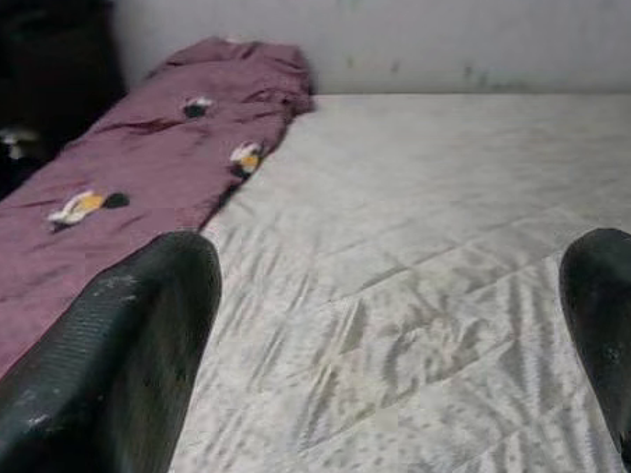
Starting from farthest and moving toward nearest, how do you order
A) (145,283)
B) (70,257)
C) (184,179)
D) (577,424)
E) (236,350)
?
(184,179)
(70,257)
(236,350)
(577,424)
(145,283)

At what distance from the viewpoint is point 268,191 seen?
3.326 feet

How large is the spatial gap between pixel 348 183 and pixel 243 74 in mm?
512

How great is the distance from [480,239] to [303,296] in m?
0.272

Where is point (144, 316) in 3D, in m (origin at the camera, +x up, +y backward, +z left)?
(-0.010, -0.073, 0.021)

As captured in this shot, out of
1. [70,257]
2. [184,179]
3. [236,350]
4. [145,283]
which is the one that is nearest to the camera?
[145,283]

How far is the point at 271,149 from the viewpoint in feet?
3.839

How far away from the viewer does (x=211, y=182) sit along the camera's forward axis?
1.027 m

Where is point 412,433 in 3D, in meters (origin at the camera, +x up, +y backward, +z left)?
(-0.187, -0.540, -0.092)

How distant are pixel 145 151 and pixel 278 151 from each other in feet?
0.863

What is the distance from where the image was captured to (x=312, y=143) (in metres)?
1.191

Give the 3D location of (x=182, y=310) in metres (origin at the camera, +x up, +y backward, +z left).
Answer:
(-0.011, -0.087, 0.020)

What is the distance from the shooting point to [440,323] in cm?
66.7

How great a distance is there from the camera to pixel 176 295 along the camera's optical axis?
8.5 centimetres

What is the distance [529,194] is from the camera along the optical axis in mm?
906

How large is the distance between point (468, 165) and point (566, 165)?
17.0 cm

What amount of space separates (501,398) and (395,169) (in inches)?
21.83

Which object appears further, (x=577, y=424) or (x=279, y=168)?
(x=279, y=168)

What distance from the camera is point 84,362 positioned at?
0.064 metres

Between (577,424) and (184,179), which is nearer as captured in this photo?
(577,424)

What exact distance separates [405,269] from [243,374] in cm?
26.2

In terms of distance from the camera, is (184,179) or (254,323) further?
(184,179)

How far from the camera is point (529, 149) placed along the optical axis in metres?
1.058
